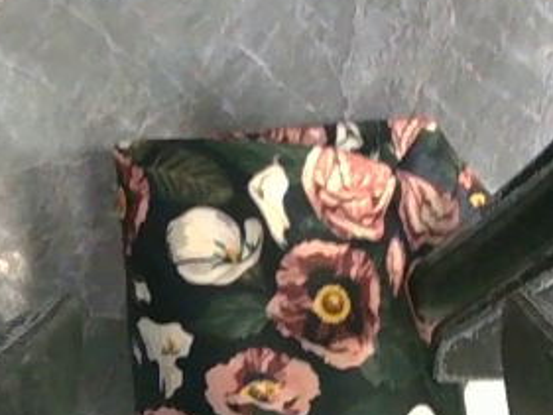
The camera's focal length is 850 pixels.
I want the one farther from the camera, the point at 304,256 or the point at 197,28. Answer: point at 197,28
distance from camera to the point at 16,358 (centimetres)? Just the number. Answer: 11.4
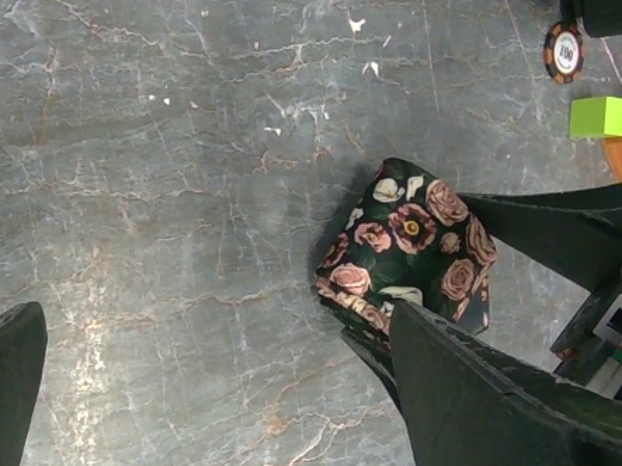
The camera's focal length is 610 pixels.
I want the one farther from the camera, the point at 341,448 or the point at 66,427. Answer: point at 341,448
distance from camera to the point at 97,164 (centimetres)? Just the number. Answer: 25.1
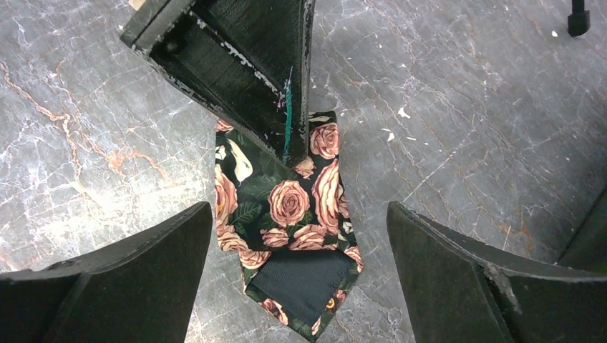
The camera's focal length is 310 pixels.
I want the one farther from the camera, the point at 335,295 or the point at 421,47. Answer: point at 421,47
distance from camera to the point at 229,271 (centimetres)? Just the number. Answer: 19.6
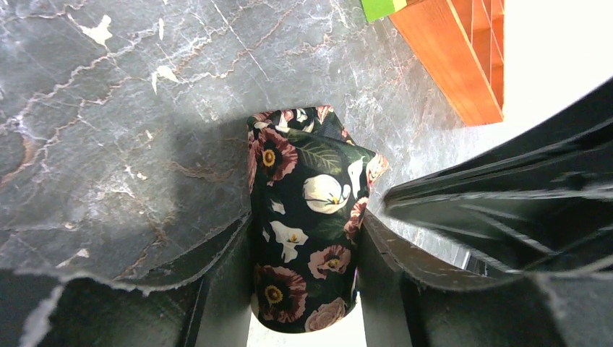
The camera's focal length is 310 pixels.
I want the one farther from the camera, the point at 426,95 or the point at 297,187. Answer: point at 426,95
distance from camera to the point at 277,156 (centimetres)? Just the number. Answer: 10.6
